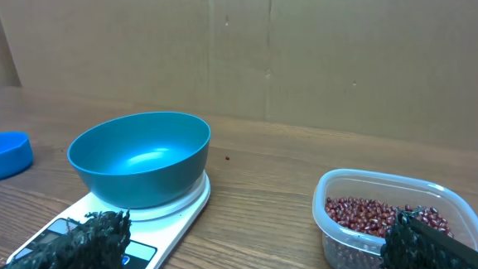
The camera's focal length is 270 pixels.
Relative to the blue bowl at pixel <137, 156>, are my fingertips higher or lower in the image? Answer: Lower.
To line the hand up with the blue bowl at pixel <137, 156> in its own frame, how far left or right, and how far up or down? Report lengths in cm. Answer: Left: 18.6 cm / down: 13.3 cm.
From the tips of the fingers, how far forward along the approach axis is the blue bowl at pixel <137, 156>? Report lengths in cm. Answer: 27.1 cm.
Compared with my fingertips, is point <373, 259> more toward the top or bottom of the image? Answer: Bottom.
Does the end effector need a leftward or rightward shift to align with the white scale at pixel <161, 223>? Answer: Left.
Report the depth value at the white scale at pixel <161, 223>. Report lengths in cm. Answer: 31.1 cm.
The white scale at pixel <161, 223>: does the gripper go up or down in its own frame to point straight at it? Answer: Down.
